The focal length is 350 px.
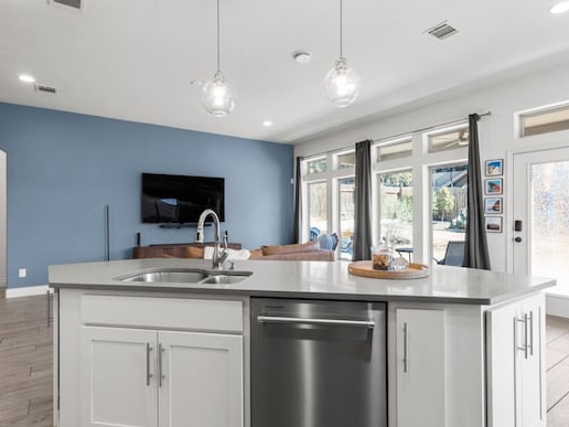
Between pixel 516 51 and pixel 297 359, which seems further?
pixel 516 51

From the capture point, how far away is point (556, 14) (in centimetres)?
300

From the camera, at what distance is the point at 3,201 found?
5876mm

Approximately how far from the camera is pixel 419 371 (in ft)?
4.69

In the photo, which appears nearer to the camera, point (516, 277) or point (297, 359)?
point (297, 359)

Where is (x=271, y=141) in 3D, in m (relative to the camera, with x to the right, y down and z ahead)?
(-0.29, -1.58, 7.73)

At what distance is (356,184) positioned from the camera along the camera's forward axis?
6.32m

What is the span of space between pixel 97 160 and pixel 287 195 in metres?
3.89

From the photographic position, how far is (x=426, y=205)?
17.8 ft

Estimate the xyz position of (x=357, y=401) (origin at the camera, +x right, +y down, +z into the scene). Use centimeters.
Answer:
(31, 80, 148)

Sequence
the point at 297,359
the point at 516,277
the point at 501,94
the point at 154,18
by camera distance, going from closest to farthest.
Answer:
the point at 297,359 → the point at 516,277 → the point at 154,18 → the point at 501,94

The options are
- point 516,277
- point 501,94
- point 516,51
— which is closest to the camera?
point 516,277

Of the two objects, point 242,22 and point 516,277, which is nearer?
point 516,277

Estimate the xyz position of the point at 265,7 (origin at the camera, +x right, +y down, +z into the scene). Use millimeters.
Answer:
(-157, -1661, 2828)

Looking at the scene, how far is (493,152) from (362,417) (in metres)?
4.15

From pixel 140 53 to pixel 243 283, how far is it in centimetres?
301

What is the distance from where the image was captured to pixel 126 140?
6.00 meters

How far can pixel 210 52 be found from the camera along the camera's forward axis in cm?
357

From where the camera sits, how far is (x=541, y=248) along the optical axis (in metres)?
4.15

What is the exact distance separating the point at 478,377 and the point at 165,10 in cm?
322

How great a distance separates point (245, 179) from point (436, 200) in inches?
147

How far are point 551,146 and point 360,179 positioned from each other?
281 cm

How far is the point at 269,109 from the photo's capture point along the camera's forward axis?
552 cm
